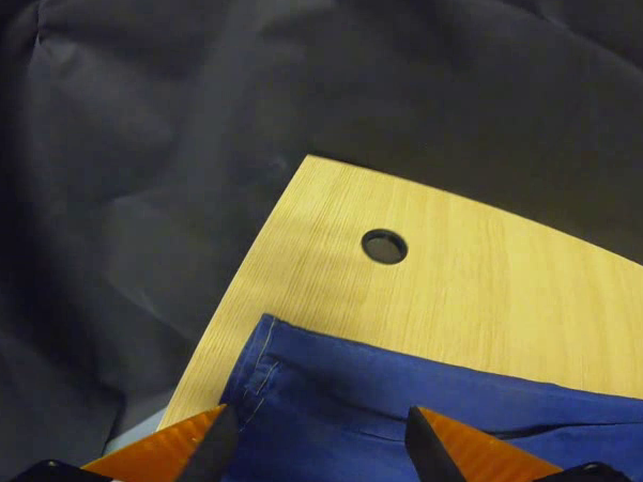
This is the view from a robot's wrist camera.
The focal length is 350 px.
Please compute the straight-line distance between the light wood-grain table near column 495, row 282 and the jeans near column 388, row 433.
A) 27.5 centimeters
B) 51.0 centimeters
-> A
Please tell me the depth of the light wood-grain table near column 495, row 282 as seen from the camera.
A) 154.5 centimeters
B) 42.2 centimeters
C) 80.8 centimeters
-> B
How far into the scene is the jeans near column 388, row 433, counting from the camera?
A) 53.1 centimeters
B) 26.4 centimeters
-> B
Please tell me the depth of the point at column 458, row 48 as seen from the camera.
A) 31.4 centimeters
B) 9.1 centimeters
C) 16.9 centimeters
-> A
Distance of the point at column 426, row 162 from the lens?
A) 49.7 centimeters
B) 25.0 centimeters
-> A
